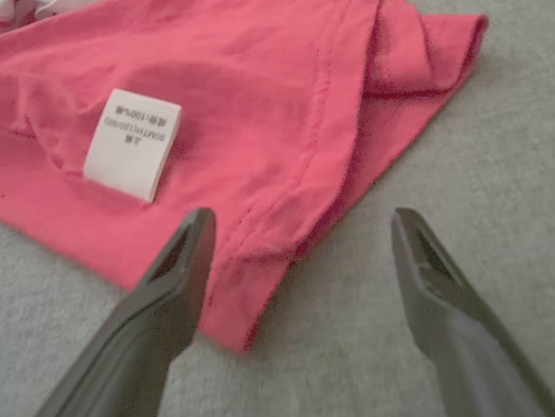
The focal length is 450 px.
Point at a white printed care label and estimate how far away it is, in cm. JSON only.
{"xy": [137, 129], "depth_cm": 14.2}
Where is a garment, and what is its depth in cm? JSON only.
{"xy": [306, 68], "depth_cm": 14.9}
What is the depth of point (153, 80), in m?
0.15
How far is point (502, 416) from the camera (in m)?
0.06
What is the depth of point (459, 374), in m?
0.07
